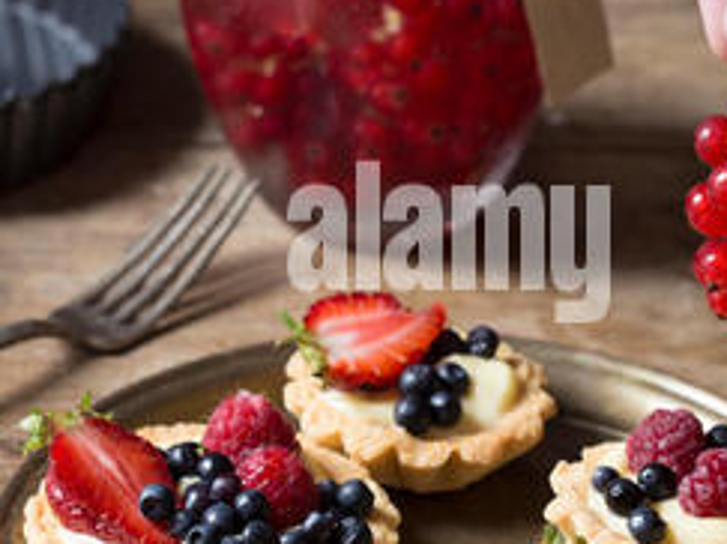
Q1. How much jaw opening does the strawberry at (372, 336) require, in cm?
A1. 2.5 cm

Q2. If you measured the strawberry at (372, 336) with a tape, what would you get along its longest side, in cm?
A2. 3.7 cm

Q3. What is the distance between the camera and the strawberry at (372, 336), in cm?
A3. 81.5 cm

